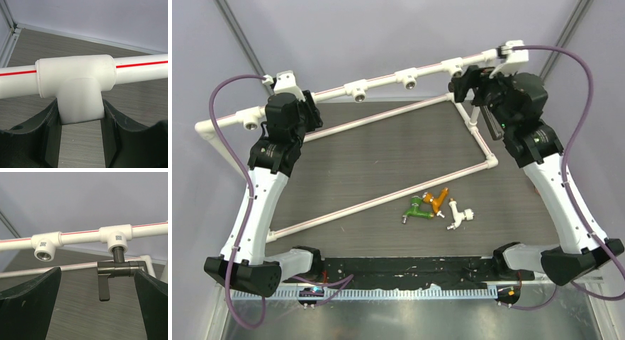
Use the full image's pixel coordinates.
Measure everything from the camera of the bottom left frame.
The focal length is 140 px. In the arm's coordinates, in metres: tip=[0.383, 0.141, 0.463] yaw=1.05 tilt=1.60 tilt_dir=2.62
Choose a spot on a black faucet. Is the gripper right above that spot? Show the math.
Black faucet: at (121, 268)
Spot straight below the gripper: (104, 298)
Error right in the picture ≈ 0.030 m
Error up in the picture ≈ 0.052 m
Picture right, in the arm's axes = (cos(yaw), sin(yaw)) = (cos(1.05), sin(1.05)) = (0.498, 0.867)
Picture up, in the arm's axes = (-sin(yaw), cos(yaw)) = (-0.867, 0.498)
Move = error right × picture right + error up × picture up = 0.030 × (0.498, 0.867) + 0.052 × (-0.867, 0.498) = (-0.030, 0.052) m
New position = tip + move = (0.383, 0.141) + (-0.030, 0.052) = (0.353, 0.193) m
Distance to move = √((-0.030)² + 0.052²) = 0.060 m
Lined up (within 0.02 m)? 0.060 ≥ 0.02, so no
